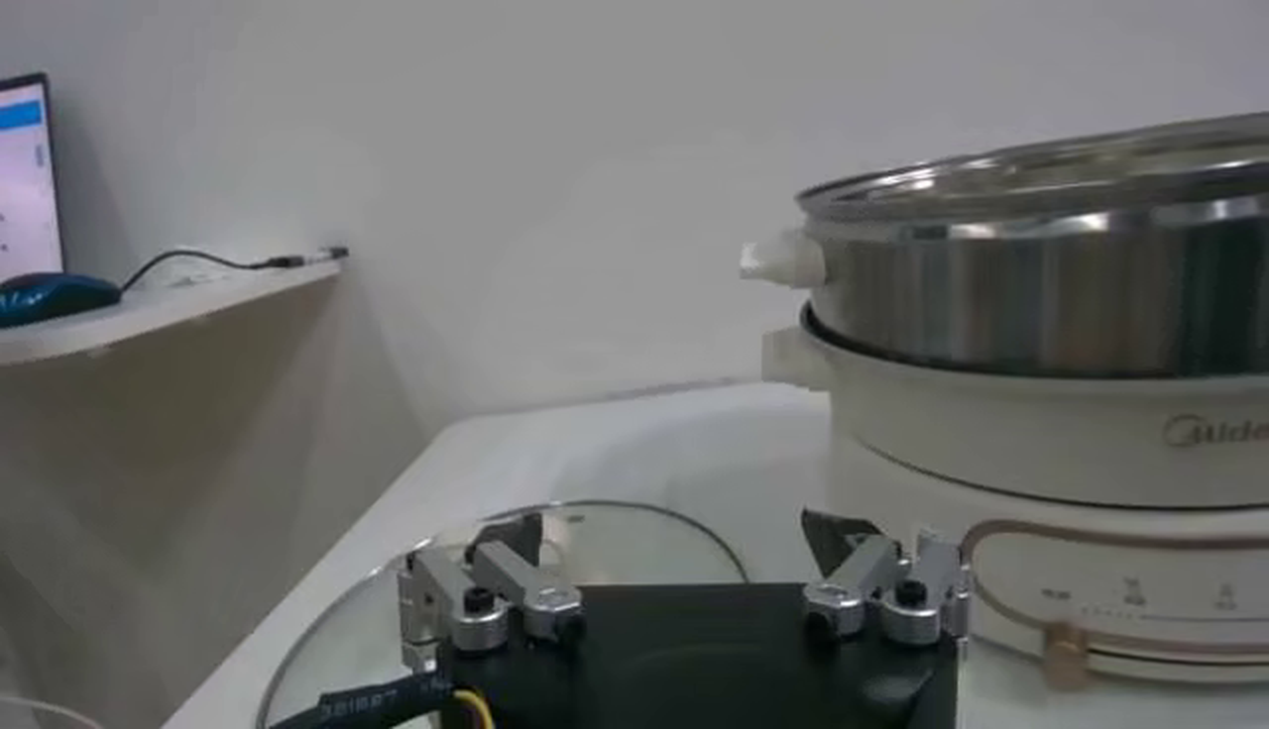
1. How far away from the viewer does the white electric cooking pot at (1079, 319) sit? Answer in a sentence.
The distance from the camera to the white electric cooking pot at (1079, 319) comes out to 231 millimeters.
